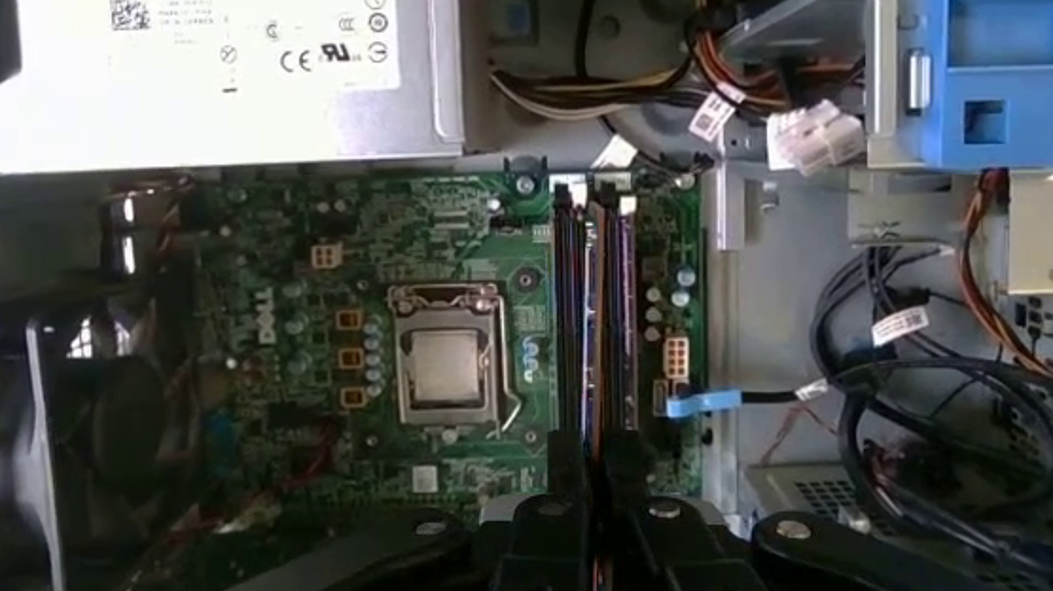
**What's the minimum gripper opening that fits around the square processor socket at pixel [449, 328]?**
5.0 centimeters.

